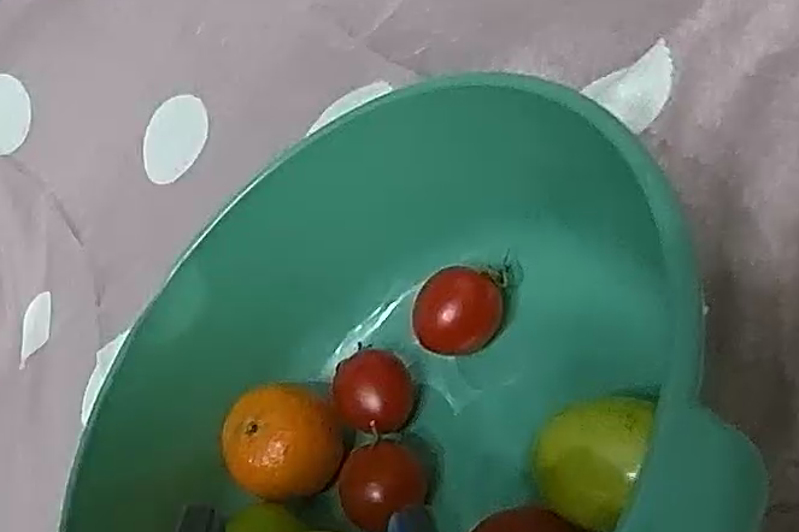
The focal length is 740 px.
Q1. To shift the view from the green fruit seen at (586, 457) toward the orange seen at (278, 435), should the camera pan right or left? Answer in JSON.
A1. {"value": "left"}

Q2. To bring the camera into contact with one of the green fruit seen at (586, 457) or the orange seen at (278, 435), which needs less travel? Answer in JSON.
A2. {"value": "the green fruit"}

Q3. If a person looks straight into the lens, is the green fruit seen at (586, 457) on their left side relative to the red tomato seen at (385, 479)? Answer in JSON.
A3. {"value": "yes"}

Q4. If each half of the frame held a separate inventory, which half's inventory, left or right, would be missing the orange seen at (278, 435)? Answer in JSON.
A4. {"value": "right"}

